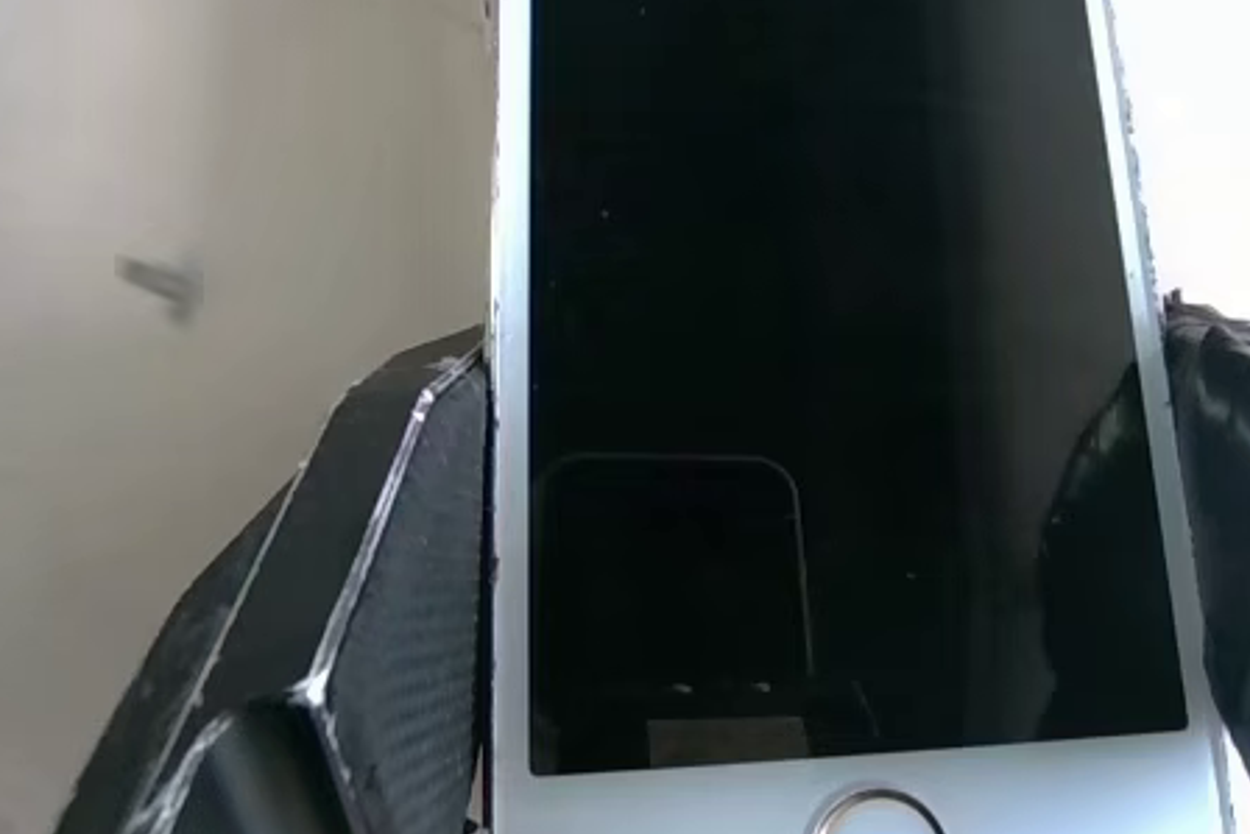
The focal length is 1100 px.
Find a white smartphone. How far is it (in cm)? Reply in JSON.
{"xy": [824, 297], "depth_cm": 9.0}
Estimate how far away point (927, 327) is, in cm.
9.0
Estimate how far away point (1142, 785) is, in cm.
8.0
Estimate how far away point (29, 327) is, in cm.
9.9
